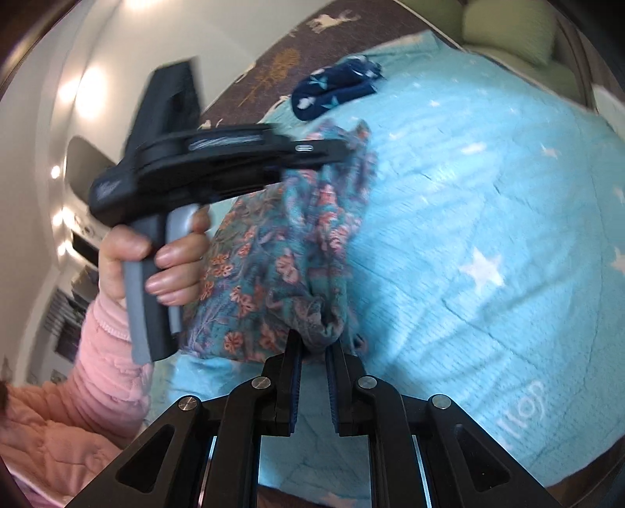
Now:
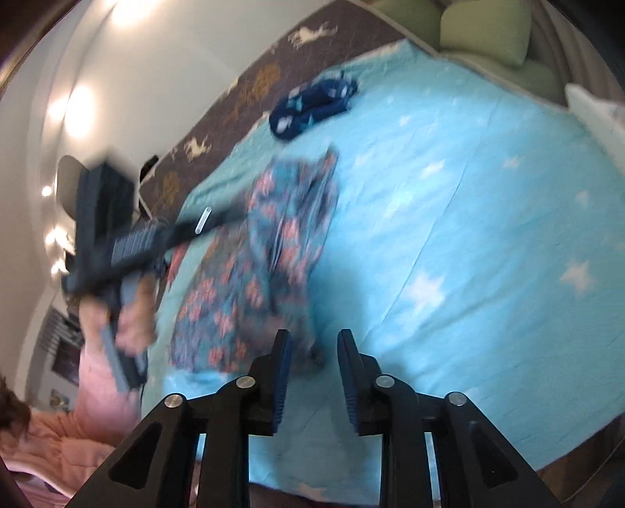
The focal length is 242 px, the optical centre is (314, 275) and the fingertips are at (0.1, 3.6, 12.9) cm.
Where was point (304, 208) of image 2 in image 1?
[342, 175]
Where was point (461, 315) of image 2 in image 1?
[524, 297]
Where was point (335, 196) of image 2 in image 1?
[372, 167]
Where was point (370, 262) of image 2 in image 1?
[420, 236]
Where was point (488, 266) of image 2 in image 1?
[544, 248]
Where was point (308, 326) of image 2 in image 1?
[349, 304]
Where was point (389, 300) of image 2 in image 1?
[445, 277]
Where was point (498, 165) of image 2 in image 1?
[538, 153]
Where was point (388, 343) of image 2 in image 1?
[448, 324]
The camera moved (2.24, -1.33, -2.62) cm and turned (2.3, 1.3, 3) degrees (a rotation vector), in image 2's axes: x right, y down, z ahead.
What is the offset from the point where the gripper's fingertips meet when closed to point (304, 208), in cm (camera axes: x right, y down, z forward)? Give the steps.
Same point in image 1: (342, 175)
Lens distortion: small
Without the rotation = (342, 175) rotated by (-2.3, -1.3, -3) degrees = (331, 185)
Shift in x = 331 - 304 = 27 px
Pixels from centre = 331 - 314 = 17 px
Depth = (focal length * move right - pixels from centre * move ahead) / shift = (242 * 2.24 - 17 * (-2.62)) / 27 = (542.08 - (-44.54)) / 27 = 586.62 / 27 = 21.7 cm
Right of the camera = (x - centre x) * depth / focal length = (304 - 314) * 21.7 / 242 = -0.9 cm
Down from the camera = (y - centre y) * depth / focal length = (208 - 275) * 21.7 / 242 = -6.0 cm
From the fingertips = (right, down, depth) - fingertips = (-0.9, -6.0, 21.7) - (0.1, 3.6, 12.9) = (-1.0, -9.6, 8.8) cm
Between the fingers? no
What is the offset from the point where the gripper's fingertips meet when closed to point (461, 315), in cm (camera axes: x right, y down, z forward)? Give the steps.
Same point in image 1: (524, 297)
Lens distortion: too large to triangulate
Estimated depth ~ 11.6 cm
Right of the camera ~ 8.3 cm
Down from the camera ~ 2.2 cm
From the fingertips = (right, down, depth) - fingertips = (8.3, 2.2, 11.6) - (0.1, 3.6, 12.9) = (8.2, -1.4, -1.3) cm
Between the fingers? no
